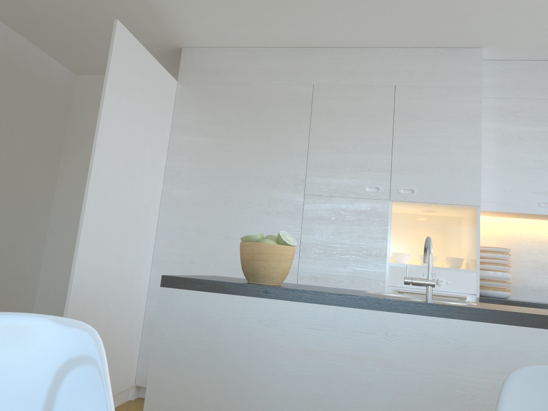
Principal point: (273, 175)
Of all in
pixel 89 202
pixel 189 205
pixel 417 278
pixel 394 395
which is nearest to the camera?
pixel 394 395

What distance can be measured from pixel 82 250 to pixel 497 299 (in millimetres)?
2578

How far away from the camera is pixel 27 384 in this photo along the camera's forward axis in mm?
736

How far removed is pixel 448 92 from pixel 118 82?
226 centimetres

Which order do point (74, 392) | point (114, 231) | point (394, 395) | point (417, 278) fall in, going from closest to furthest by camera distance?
1. point (74, 392)
2. point (394, 395)
3. point (417, 278)
4. point (114, 231)

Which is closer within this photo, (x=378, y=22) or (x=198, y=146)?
(x=378, y=22)

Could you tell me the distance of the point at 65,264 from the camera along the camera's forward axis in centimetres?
432

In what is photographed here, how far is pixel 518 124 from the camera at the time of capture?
345cm

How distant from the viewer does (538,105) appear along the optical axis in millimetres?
3452

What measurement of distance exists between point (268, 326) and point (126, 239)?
188cm

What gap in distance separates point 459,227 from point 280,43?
2011 millimetres

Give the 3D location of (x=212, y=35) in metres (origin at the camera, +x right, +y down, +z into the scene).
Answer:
(-0.47, -1.07, 3.62)

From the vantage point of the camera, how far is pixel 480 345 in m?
1.40

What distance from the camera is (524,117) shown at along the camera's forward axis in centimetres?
345

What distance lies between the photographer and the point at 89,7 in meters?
3.38

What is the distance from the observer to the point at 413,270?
320 cm

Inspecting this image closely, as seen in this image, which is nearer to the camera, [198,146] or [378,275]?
[378,275]

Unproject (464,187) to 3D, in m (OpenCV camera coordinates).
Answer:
(1.30, 0.08, 3.23)

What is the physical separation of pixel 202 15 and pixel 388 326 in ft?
8.57

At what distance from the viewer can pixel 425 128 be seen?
3.37 m

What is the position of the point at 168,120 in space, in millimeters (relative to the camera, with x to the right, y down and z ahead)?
(-821, -427, 3678)

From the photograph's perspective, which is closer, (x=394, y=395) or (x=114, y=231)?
(x=394, y=395)

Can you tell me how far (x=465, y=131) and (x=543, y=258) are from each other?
3.96 ft
